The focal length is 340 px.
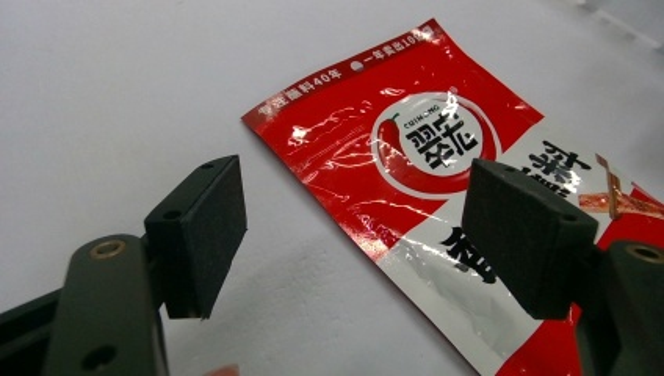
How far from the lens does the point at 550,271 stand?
76mm

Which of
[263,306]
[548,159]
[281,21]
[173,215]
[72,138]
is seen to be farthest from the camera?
[281,21]

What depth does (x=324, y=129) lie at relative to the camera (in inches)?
6.73

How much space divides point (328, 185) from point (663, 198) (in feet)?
0.628

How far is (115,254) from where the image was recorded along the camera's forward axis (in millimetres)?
68

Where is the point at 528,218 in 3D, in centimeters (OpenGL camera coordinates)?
(4.8, -0.8, -8.2)

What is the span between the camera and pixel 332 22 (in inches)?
9.41

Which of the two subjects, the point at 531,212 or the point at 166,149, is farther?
the point at 166,149

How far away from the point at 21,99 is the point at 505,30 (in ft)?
1.054

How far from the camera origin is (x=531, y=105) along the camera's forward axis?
21.9cm

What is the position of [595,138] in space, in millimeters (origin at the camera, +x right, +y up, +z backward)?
(167, 31, -211)

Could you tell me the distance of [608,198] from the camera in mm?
164

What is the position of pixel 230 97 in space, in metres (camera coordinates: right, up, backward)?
(-0.053, 0.048, -0.181)

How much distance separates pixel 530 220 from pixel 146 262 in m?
0.087

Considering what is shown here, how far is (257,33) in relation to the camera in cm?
21.8

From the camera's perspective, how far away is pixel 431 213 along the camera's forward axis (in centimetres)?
15.2

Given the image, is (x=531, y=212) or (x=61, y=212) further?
(x=61, y=212)

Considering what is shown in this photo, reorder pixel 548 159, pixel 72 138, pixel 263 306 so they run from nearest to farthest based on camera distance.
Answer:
pixel 263 306
pixel 72 138
pixel 548 159

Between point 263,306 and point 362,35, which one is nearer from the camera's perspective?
point 263,306

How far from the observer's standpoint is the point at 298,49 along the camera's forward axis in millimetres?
215

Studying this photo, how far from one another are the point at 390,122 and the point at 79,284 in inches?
5.96

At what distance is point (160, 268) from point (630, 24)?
0.426 m

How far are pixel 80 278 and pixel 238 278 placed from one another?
0.071m
